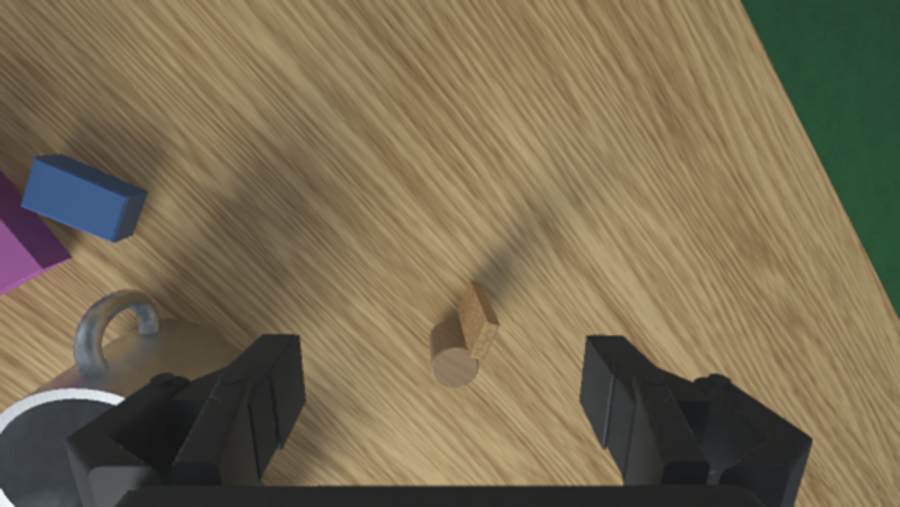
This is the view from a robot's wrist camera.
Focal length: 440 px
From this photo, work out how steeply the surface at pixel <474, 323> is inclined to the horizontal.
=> about 90°
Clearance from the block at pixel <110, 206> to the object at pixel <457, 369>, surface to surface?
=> about 17 centimeters
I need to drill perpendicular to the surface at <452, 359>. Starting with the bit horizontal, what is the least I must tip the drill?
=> about 90°
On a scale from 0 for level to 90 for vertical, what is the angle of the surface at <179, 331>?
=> about 86°
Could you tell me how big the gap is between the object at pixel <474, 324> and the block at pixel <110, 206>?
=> about 18 centimeters
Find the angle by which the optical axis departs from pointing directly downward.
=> about 17°
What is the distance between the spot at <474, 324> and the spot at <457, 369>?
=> about 3 centimeters
